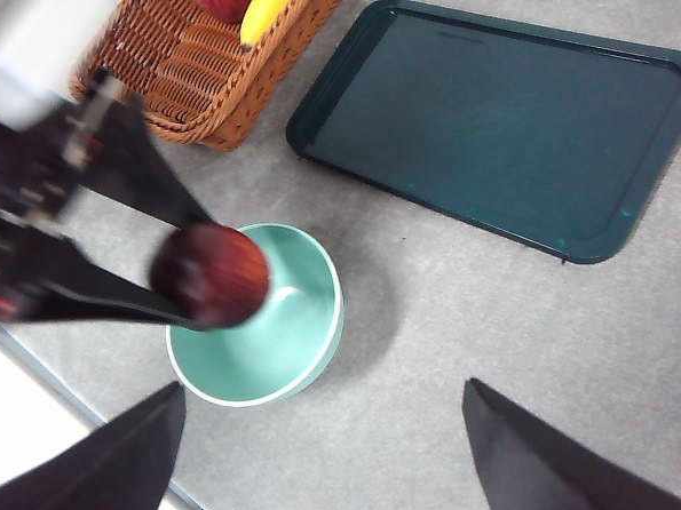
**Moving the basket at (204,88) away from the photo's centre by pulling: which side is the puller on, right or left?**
left

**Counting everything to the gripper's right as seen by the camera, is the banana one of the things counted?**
no

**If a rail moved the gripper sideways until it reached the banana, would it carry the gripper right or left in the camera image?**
left

